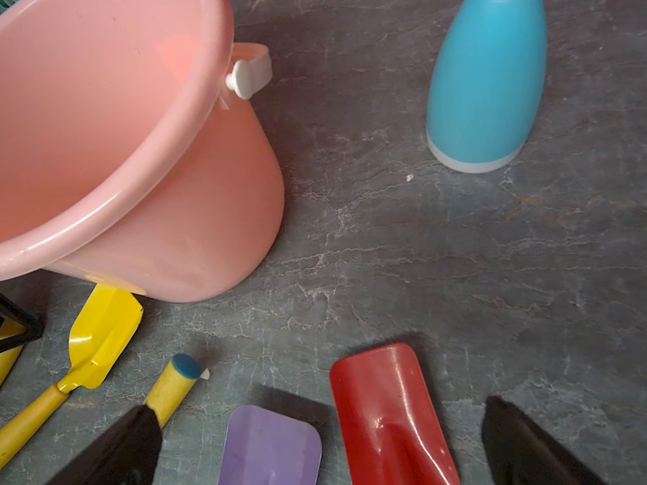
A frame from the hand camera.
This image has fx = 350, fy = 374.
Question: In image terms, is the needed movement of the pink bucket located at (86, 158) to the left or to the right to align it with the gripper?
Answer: right

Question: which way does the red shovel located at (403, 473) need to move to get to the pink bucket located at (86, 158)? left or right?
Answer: left

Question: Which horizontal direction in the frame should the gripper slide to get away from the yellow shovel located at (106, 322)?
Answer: right

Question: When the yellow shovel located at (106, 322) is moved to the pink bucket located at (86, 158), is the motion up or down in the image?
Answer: up

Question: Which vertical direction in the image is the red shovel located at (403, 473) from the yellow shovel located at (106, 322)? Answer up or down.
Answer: down

